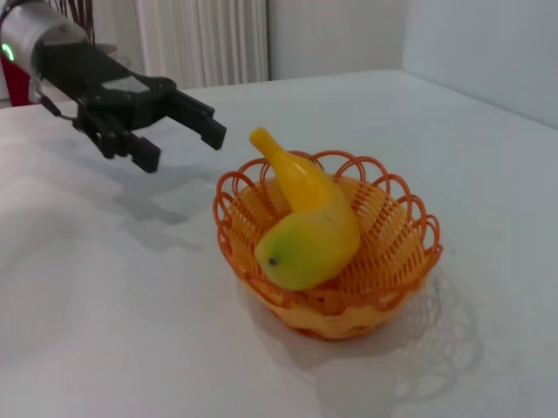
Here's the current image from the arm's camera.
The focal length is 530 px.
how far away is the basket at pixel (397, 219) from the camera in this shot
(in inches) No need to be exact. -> approximately 13 inches
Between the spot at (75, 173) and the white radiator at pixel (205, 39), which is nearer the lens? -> the spot at (75, 173)
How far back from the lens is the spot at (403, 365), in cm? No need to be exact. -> approximately 26 centimeters
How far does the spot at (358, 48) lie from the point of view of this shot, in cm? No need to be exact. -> approximately 117 centimeters
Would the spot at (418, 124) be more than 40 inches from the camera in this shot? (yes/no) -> no
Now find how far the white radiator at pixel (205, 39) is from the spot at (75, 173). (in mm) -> approximately 1324 millimeters
